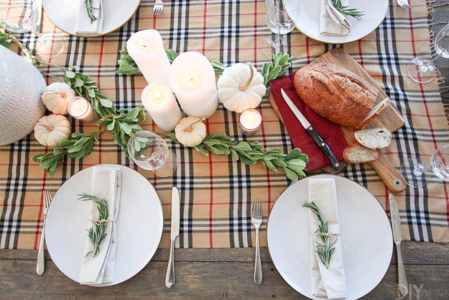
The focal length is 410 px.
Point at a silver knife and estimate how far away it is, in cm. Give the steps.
Position in the image: (397, 243)
Opposite edges: (392, 193), (404, 295)
Span in the image = sqrt((404 - 392)**2 + (295 - 193)**2) = 103 px
Real span ~ 23.6 cm
Depth = focal length * real span / span in the image = 410 * 23.6 / 103 = 93.9 cm
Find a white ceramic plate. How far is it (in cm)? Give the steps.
Position in the image: (128, 225)
Opposite edges: (45, 231), (162, 218)
Span in the image = sqrt((162 - 45)**2 + (231 - 218)**2) = 118 px
Real span ~ 27.6 cm
Depth = focal length * real span / span in the image = 410 * 27.6 / 118 = 95.9 cm
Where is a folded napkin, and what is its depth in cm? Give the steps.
Position in the image: (109, 243)
Opposite edges: (96, 283), (109, 168)
Span in the image = sqrt((109 - 96)**2 + (283 - 168)**2) = 116 px
Real span ~ 26.7 cm
Depth = focal length * real span / span in the image = 410 * 26.7 / 116 = 94.4 cm
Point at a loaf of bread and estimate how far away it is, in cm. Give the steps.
Position in the image: (338, 95)
Opposite edges: (296, 74), (378, 113)
Span in the image = sqrt((378 - 296)**2 + (113 - 74)**2) = 91 px
Real span ~ 21.9 cm
Depth = focal length * real span / span in the image = 410 * 21.9 / 91 = 98.7 cm
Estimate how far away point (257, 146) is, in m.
0.985
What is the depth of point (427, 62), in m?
1.057
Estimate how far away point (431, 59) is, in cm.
106.2
